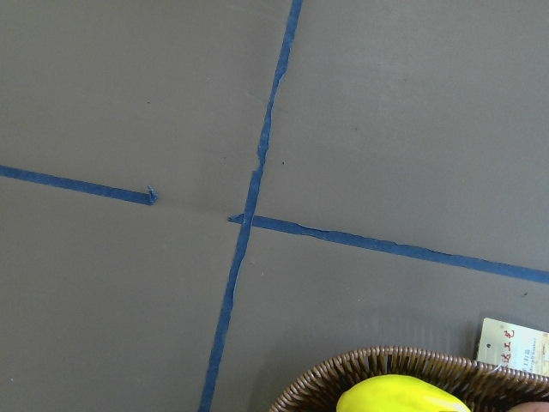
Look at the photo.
Estimate depth: the spot at (352, 95). Roughly is fine. Write numbers in words.
Answer:
thirty-seven centimetres
Estimate depth: the spot at (157, 57). Roughly is fine. Write numbers in words.
Answer:
thirty-nine centimetres
Estimate depth: the spot at (202, 209). Roughly is fine. Write numbers in words.
Answer:
thirty-seven centimetres
Estimate depth: the spot at (14, 212). Roughly is fine. Write numbers in words.
Answer:
thirty-eight centimetres
Estimate depth: the spot at (509, 292). Roughly is fine. Write numbers in words.
Answer:
thirty-three centimetres
Estimate depth: the spot at (370, 255). Roughly is fine. Write numbers in words.
Answer:
thirty-five centimetres
The spot at (393, 221) — depth? Roughly is fine. Write numbers in words.
Answer:
thirty-five centimetres
